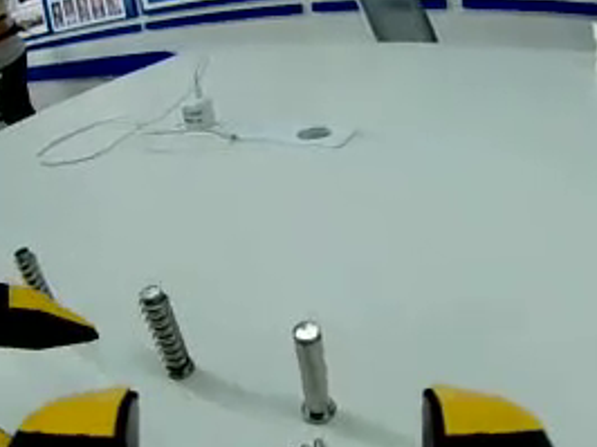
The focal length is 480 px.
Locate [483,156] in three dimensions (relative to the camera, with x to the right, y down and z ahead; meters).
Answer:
(0.188, -0.065, 0.447)

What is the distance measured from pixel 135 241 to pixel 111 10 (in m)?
3.180

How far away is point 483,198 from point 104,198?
1.219 feet

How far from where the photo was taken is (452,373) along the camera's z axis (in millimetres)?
228

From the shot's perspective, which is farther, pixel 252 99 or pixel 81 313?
pixel 252 99

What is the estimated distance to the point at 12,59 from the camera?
7.113 ft

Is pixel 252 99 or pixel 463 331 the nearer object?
pixel 463 331

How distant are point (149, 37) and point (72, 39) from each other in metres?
0.922

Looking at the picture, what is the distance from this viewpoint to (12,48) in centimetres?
215.5

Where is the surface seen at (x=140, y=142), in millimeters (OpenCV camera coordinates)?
(-215, -107, 610)

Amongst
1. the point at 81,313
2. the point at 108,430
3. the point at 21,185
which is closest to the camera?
the point at 108,430

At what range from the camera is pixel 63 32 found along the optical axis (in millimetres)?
3275

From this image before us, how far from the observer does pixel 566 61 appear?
0.754 metres

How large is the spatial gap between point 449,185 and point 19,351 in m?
0.368

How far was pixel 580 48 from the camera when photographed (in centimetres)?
173.0

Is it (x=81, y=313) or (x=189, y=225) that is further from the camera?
(x=189, y=225)

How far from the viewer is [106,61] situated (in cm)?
321.0

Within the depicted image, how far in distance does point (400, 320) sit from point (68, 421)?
8.58 inches

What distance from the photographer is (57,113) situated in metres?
0.855

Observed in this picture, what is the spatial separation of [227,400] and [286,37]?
245.6 cm

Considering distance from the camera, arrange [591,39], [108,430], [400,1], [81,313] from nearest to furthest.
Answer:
[108,430] < [81,313] < [400,1] < [591,39]

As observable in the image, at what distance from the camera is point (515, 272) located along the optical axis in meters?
0.288

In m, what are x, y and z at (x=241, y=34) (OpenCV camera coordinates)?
(-0.328, -1.081, 2.545)
